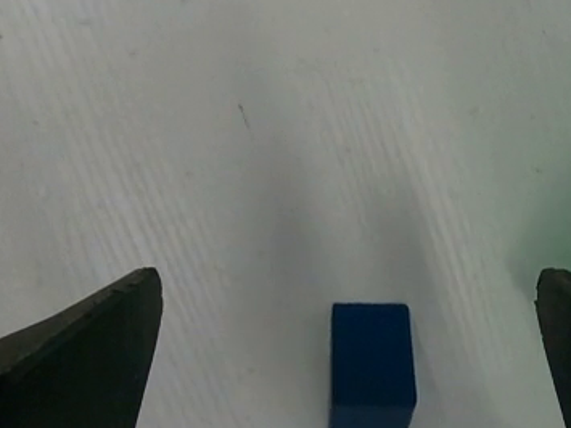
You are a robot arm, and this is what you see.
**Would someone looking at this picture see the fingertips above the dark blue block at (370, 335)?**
yes

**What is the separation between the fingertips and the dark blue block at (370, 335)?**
8.1 cm

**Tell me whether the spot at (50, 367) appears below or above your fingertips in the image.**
below

